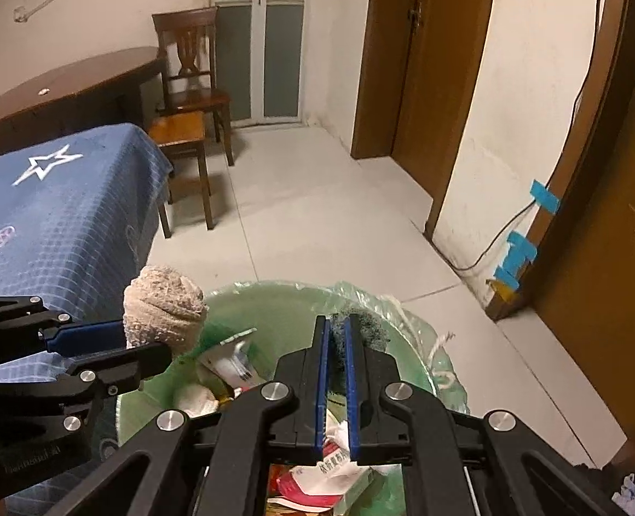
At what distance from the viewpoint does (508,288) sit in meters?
1.080

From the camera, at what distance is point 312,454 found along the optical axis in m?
0.069

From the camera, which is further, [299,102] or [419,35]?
[299,102]

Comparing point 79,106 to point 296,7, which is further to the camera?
point 296,7

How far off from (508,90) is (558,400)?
3.633 ft

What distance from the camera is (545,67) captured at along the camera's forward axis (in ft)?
2.259

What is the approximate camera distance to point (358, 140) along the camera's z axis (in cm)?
206.2

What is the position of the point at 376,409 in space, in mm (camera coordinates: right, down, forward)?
(14, 38, 78)

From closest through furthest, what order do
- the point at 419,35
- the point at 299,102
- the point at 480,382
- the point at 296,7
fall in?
the point at 480,382
the point at 419,35
the point at 296,7
the point at 299,102

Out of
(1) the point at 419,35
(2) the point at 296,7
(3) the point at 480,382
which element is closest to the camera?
(3) the point at 480,382

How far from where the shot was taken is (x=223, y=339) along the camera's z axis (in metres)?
0.316

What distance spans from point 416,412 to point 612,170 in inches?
45.25

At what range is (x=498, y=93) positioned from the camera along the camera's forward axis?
0.895 metres

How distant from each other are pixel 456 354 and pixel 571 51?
1.060 meters

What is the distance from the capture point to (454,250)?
1315mm

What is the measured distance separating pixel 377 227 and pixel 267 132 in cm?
125.9

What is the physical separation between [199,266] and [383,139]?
4.770 feet

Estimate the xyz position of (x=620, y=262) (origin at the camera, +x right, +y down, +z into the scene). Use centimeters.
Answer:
(96.5, 3.5, 74.9)

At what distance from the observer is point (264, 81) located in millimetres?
2252

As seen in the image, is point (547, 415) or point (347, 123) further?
point (347, 123)

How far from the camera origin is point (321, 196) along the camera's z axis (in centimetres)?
177.5

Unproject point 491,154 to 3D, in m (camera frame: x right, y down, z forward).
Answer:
(0.594, -0.350, 0.999)

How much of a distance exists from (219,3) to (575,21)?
2130mm
